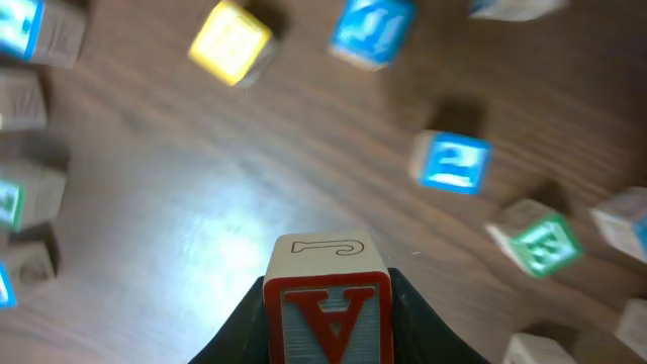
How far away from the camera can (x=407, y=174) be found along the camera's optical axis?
207 mm

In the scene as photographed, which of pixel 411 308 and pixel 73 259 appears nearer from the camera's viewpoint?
pixel 411 308

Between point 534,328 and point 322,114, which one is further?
point 534,328

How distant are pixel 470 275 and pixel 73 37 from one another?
29.0 centimetres

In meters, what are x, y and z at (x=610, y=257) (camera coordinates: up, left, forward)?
(-0.051, -0.191, 0.214)

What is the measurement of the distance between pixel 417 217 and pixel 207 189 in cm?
13.8

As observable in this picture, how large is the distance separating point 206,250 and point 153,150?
0.08 m

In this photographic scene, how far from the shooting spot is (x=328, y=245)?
0.328 feet

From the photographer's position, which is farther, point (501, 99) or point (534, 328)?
point (534, 328)

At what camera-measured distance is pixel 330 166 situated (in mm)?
209

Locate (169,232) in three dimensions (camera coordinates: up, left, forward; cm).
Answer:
(-3.6, 10.4, 22.5)

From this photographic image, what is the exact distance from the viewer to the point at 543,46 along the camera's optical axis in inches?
7.36

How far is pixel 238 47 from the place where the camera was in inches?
6.48

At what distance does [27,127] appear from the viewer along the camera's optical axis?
21.2 centimetres

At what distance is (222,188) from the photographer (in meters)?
0.21

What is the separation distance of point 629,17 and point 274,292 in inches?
9.47

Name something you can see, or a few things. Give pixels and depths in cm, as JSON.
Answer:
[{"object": "block", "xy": [329, 304], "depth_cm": 8.1}]

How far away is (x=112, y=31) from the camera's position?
19.6 centimetres
